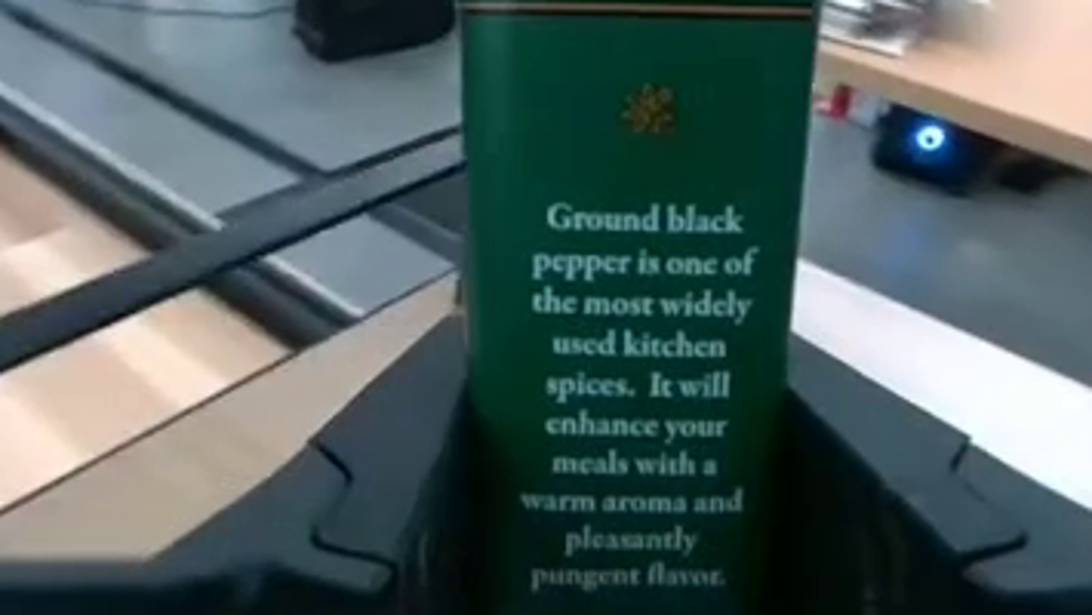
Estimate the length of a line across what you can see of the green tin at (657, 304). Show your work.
Physical span ≈ 2.6 cm
Edge pixels: (469, 304), (789, 304)
Apparent span = 789 - 469 = 320 px
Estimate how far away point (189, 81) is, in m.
2.588
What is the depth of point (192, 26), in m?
2.917
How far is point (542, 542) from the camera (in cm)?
8.3
